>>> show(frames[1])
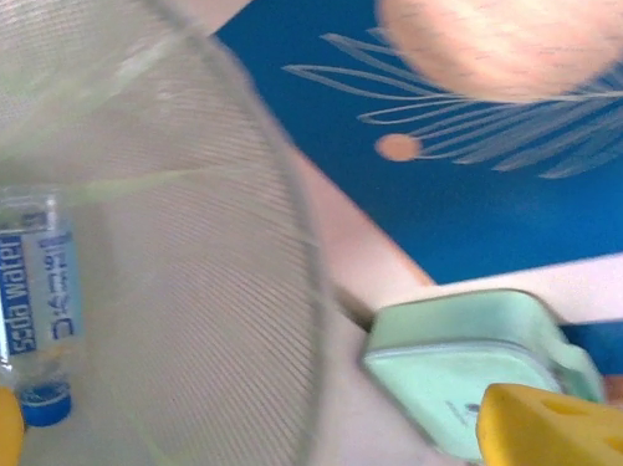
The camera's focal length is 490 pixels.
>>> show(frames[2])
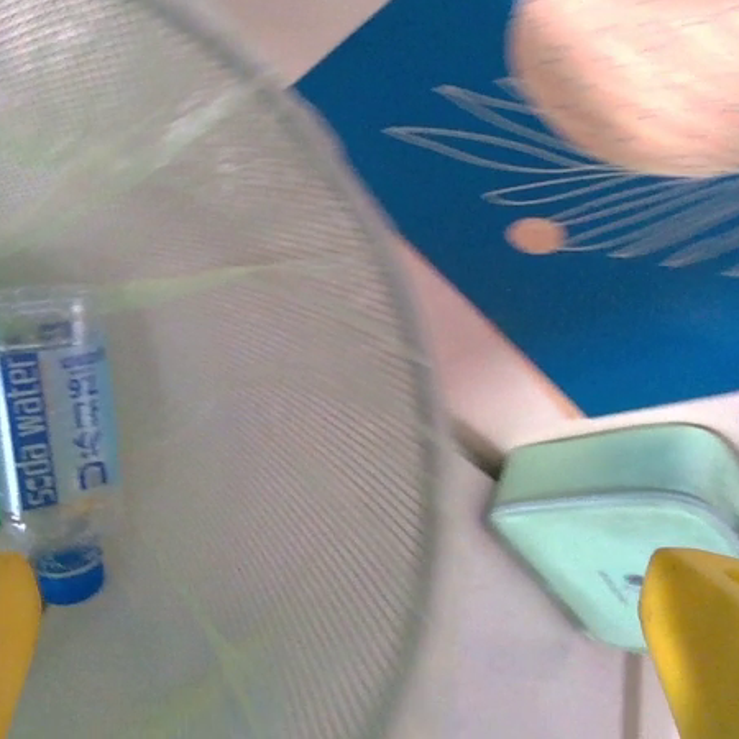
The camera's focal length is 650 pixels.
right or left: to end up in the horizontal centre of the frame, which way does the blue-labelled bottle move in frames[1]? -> right
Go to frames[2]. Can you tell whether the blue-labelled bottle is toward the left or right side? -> left
